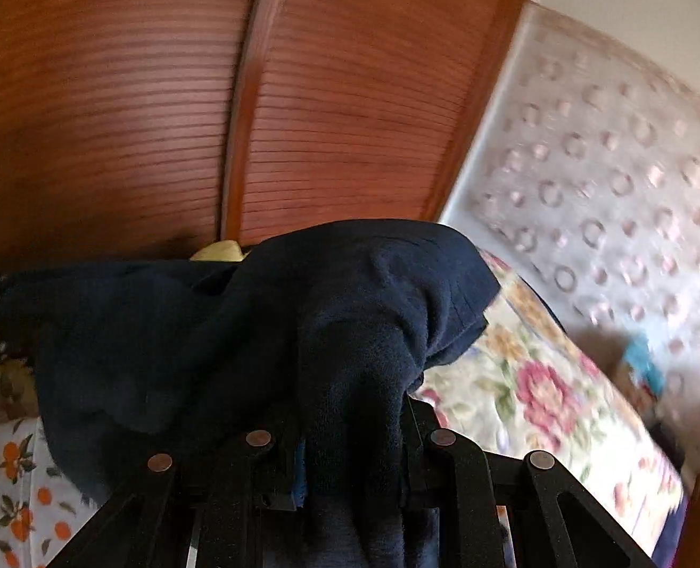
(1) What depth would a depth sensor at the camera report for the wooden slatted wardrobe located at (139, 117)?
Solution: 0.49 metres
(2) Between the surface at (516, 123) and the surface at (178, 252), which is nearer the lens?
Solution: The surface at (178, 252)
